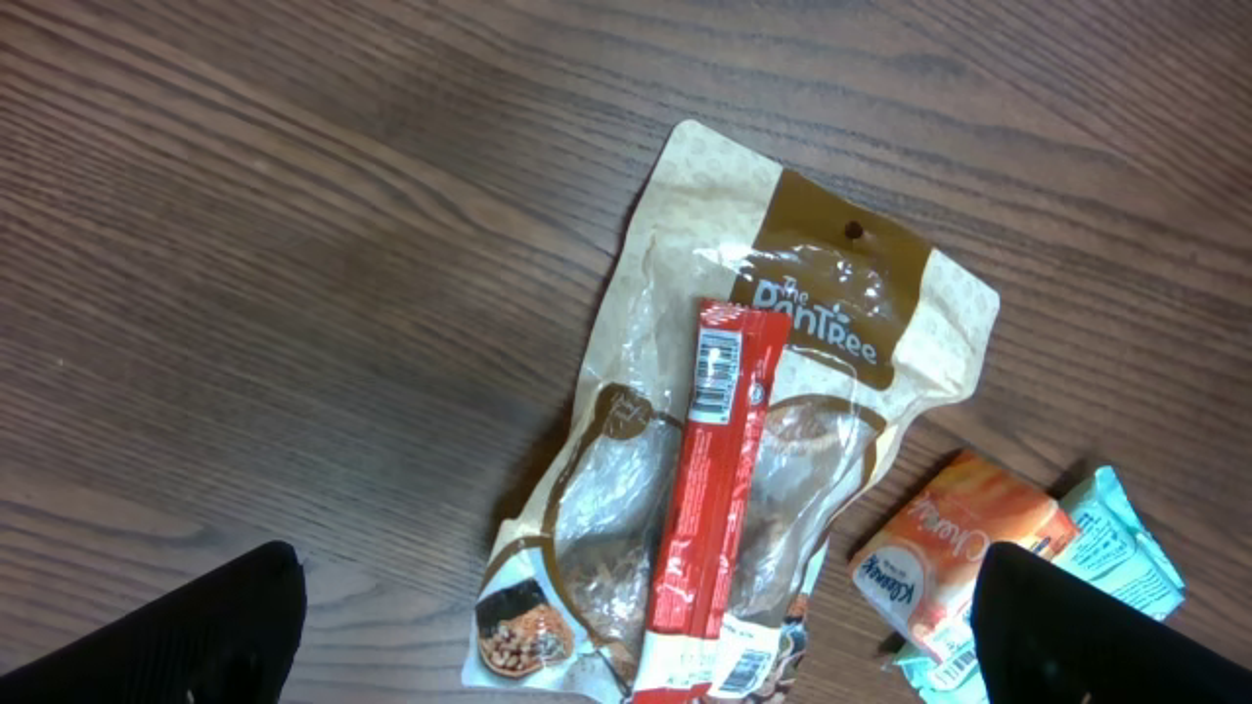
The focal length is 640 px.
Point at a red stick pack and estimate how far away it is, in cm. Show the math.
Location: (740, 331)
Edge pixels: (672, 501), (744, 514)
Size in pixels = √((744 − 672)² + (514 − 501)²) = 73 px
Physical size ≈ 2.7 cm
Depth = focal length × physical size ÷ size in pixels = 640 × 2.7 ÷ 73 = 23.7 cm
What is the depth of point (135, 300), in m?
0.22
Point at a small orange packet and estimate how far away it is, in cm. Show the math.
Location: (975, 507)
Edge pixels: (888, 620), (1028, 483)
Size in pixels = √((1028 − 888)² + (620 − 483)²) = 196 px
Physical size ≈ 7.6 cm
Depth = focal length × physical size ÷ size in pixels = 640 × 7.6 ÷ 196 = 24.8 cm
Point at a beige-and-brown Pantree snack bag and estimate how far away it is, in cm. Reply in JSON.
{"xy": [746, 237], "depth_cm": 23.0}
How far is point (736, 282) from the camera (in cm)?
22.9
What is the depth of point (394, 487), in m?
0.25
